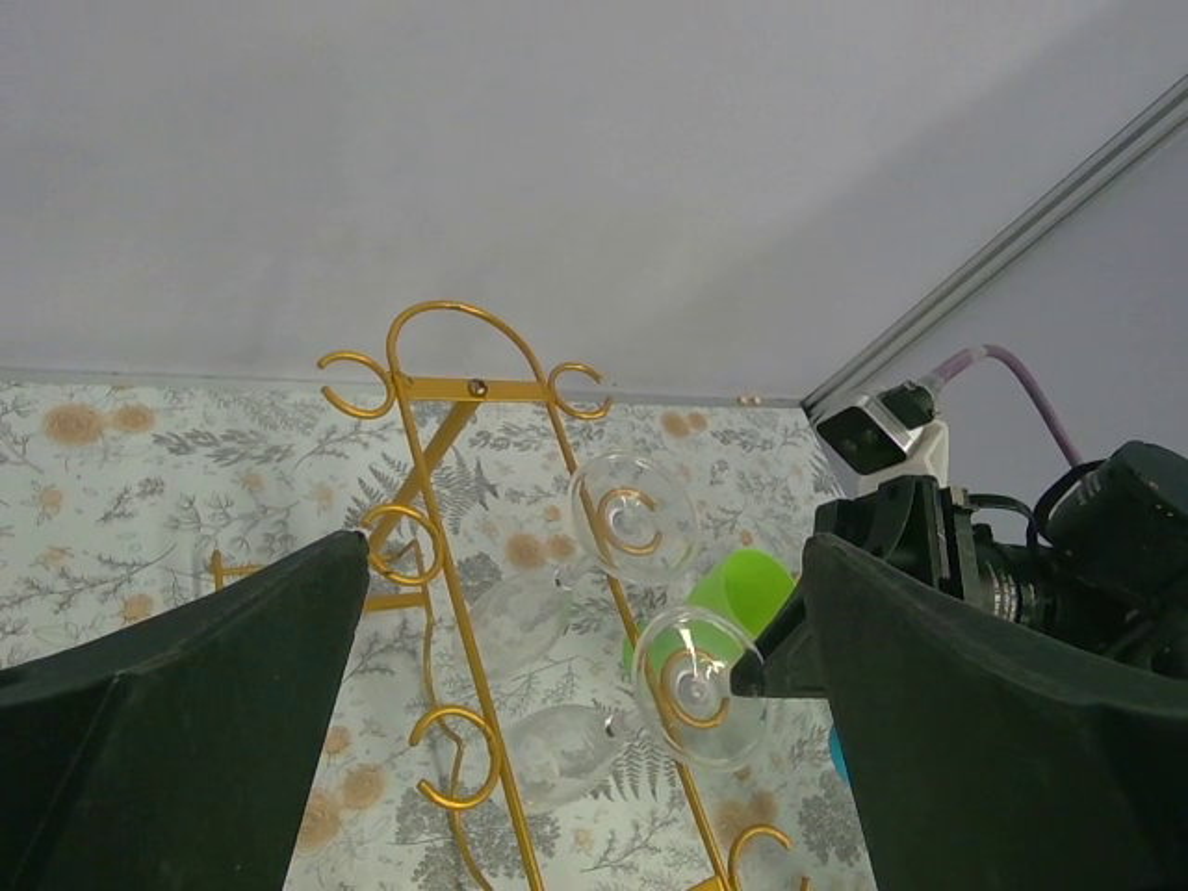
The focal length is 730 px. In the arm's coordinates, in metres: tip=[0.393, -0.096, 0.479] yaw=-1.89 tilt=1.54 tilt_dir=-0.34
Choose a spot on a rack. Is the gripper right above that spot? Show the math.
Rack: pixel (464, 394)
Where the gripper would land: (257, 862)
Error right in the picture ≈ 0.005 m
Error up in the picture ≈ 0.149 m
Picture right, in the arm's axes = (cos(yaw), sin(yaw)) = (cos(-1.89), sin(-1.89)) = (-0.314, -0.949)
Picture up, in the arm's axes = (-sin(yaw), cos(yaw)) = (0.949, -0.314)
Move = error right × picture right + error up × picture up = 0.005 × (-0.314, -0.949) + 0.149 × (0.949, -0.314) = (0.140, -0.052) m
Target = tip + move = (0.393, -0.096) + (0.140, -0.052) = (0.533, -0.148) m
Distance to move = √(0.140² + (-0.052)²) = 0.149 m
Lined up (within 0.02 m)? 0.149 ≥ 0.02, so no
